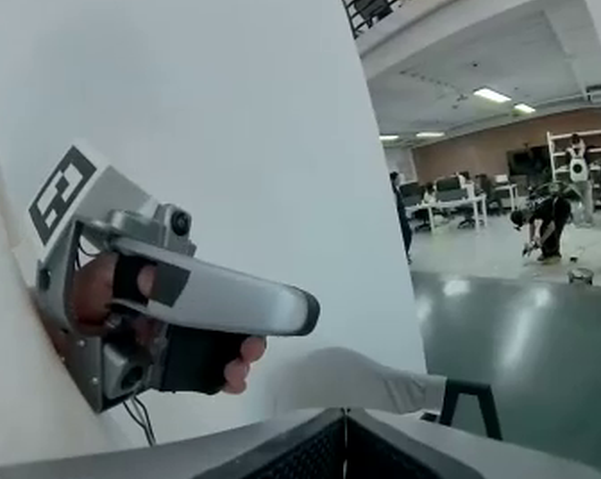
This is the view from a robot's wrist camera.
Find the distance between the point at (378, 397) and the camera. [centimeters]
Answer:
61.6 cm, roughly.
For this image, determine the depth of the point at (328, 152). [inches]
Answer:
The camera is 32.0 in from the point at (328, 152).
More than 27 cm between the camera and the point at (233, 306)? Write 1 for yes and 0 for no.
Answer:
0
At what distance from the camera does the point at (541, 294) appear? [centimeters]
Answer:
174.7 cm, roughly.
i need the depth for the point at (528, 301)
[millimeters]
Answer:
1743 mm.
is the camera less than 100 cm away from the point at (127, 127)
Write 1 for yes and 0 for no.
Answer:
1
